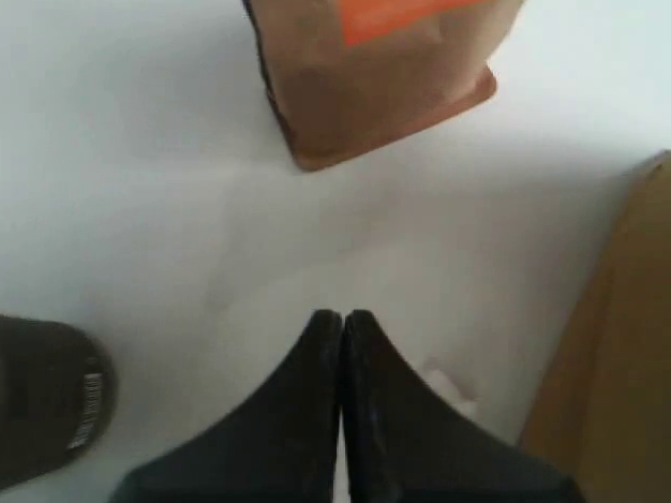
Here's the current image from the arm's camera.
(1) Which is the closer of the two, the pouch at (369, 68) or pixel (459, 90)? Tell me briefly.
Solution: The pouch at (369, 68) sits closer.
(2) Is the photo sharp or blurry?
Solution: Blurry
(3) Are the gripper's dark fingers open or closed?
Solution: Closed
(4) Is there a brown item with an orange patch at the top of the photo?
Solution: Yes, there is
